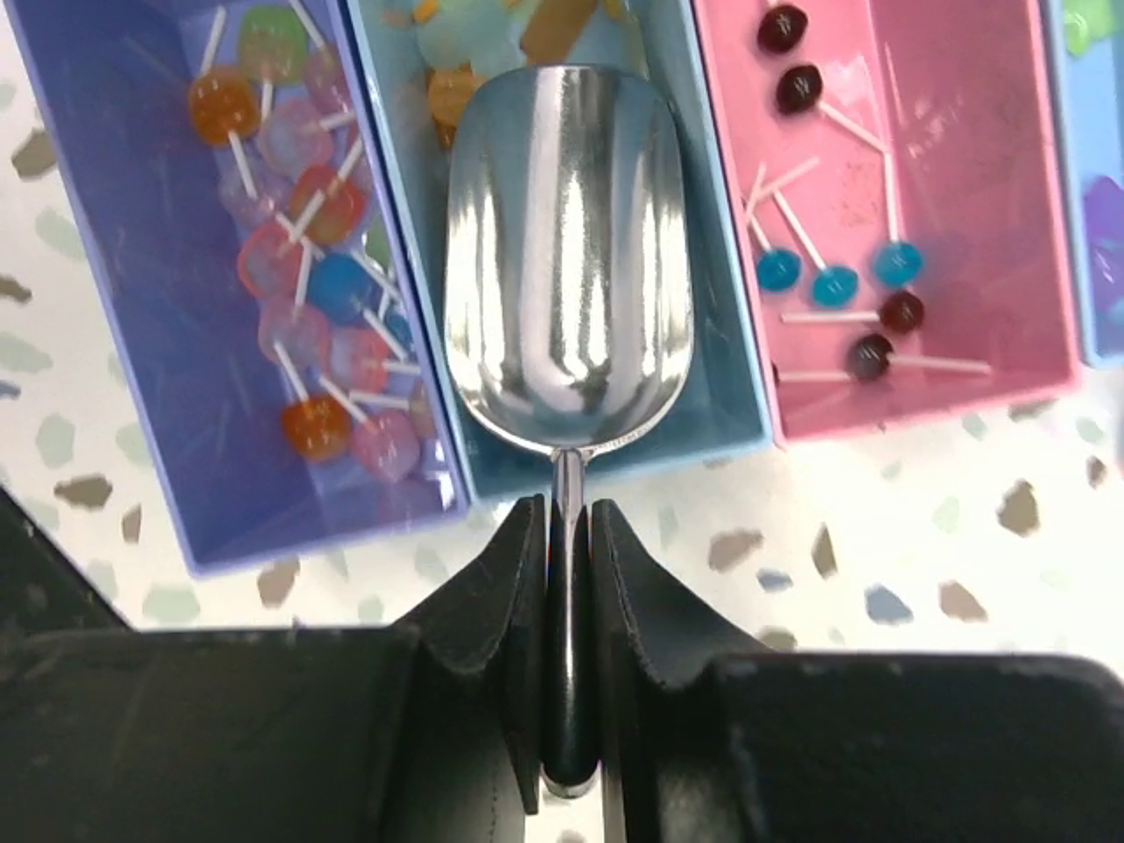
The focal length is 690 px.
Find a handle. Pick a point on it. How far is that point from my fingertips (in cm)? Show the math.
Where the fingertips would meet: at (569, 515), depth: about 14.9 cm
Handle: at (571, 727), depth: about 10.9 cm
Forward = object depth - fingertip depth = 10.9 - 14.9 = -4.0 cm
Right of the fingertips: about 0.1 cm
Down from the fingertips: about 2.9 cm
Distance = sqrt(forward^2 + right^2 + down^2) = sqrt((-4.0)^2 + 0.1^2 + 2.9^2) = 4.9 cm
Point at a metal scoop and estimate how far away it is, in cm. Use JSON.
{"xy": [568, 271], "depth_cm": 15.3}
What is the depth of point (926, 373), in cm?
20.8
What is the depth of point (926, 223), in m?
0.208
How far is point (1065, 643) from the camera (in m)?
0.246
